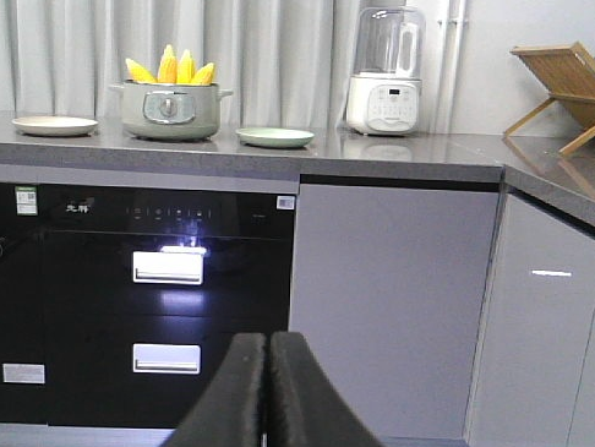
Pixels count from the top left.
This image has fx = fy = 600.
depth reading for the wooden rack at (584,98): 1.69 m.
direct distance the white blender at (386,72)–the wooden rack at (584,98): 0.54 m.
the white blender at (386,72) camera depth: 1.82 m.
